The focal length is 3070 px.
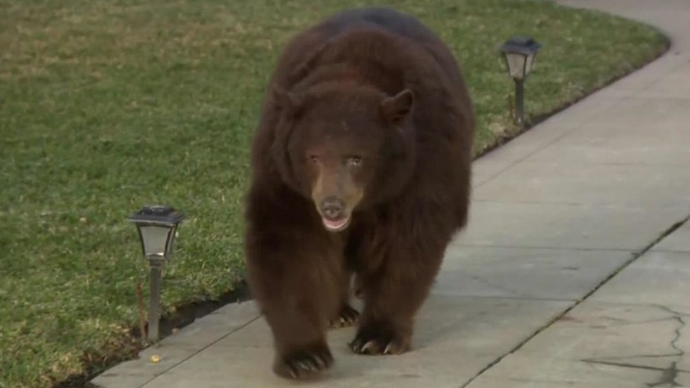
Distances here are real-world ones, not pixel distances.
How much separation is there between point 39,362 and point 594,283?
10.9ft

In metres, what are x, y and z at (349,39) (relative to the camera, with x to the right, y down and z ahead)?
(0.02, -0.61, 12.06)

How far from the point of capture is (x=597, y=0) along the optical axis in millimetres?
37843

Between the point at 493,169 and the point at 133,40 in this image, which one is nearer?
the point at 493,169

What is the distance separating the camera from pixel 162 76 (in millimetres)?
26765

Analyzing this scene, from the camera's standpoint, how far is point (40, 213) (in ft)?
56.1

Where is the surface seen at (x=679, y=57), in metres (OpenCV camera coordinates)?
(3.11, -1.27, 28.61)

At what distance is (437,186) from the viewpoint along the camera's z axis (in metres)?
11.7

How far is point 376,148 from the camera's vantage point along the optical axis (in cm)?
1103

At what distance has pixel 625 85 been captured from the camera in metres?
25.7

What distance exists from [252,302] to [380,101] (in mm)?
2959

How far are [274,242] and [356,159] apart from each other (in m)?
0.77

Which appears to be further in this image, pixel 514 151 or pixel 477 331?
pixel 514 151

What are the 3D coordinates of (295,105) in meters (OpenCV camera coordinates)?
(-0.18, -0.32, 11.09)

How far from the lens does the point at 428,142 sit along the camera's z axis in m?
11.7

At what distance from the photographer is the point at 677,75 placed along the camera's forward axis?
26.6 meters

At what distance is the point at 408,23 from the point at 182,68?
1445cm

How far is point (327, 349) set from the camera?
11.6 metres

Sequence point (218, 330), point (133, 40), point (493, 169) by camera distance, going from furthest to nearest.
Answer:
point (133, 40)
point (493, 169)
point (218, 330)

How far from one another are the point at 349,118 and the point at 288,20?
868 inches

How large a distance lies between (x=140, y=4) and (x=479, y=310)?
902 inches

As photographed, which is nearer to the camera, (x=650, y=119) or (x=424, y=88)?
(x=424, y=88)

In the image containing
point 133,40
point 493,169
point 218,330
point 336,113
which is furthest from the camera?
point 133,40
